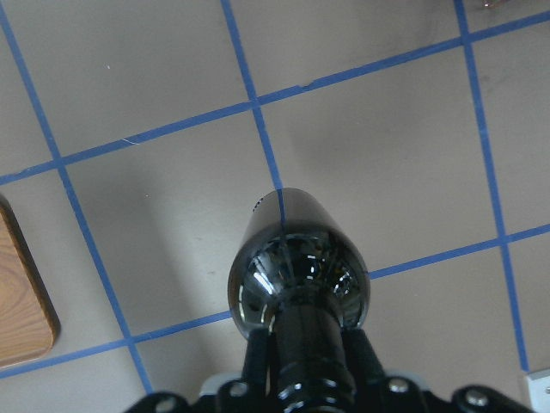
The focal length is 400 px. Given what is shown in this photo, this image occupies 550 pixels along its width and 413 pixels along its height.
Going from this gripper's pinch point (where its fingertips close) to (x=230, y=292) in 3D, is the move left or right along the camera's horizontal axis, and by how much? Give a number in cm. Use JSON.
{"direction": "left", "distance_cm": 3.5}

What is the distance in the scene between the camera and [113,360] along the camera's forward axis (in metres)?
0.524

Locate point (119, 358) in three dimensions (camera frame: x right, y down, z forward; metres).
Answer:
(-0.207, 0.199, 0.524)

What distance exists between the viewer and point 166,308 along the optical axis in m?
0.509

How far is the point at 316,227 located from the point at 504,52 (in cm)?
38.0

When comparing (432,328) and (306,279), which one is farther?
(432,328)

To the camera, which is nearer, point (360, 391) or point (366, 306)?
point (360, 391)

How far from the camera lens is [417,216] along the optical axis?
1.582 ft

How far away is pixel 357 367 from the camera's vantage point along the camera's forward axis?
0.126 metres

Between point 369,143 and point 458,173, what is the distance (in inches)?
4.39

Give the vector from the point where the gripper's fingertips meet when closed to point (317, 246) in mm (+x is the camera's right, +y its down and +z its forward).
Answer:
(8, -38, 35)

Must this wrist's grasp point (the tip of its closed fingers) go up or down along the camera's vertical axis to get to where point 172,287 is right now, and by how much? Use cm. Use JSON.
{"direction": "down", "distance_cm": 4.4}

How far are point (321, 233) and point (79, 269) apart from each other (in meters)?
0.406

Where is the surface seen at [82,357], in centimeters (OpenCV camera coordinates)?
(-25.6, 19.8, 52.4)

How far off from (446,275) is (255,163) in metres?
0.274

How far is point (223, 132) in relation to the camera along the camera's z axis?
0.463 m

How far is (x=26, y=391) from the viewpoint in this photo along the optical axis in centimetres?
53.5

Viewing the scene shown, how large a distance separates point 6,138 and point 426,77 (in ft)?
1.607

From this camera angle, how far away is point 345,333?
15.2 cm

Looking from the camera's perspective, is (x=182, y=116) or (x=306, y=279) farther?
(x=182, y=116)

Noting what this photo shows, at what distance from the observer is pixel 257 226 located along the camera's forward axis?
0.756ft

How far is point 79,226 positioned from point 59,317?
5.00 inches

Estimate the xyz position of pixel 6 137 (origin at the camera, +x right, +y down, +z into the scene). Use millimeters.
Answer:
(-316, -81, 465)

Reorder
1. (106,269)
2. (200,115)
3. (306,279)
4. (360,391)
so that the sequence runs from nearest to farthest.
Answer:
1. (360,391)
2. (306,279)
3. (200,115)
4. (106,269)

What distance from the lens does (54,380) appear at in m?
0.531

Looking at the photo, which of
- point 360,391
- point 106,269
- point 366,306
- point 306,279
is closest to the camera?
point 360,391

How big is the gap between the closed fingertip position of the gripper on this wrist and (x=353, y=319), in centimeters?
4.5
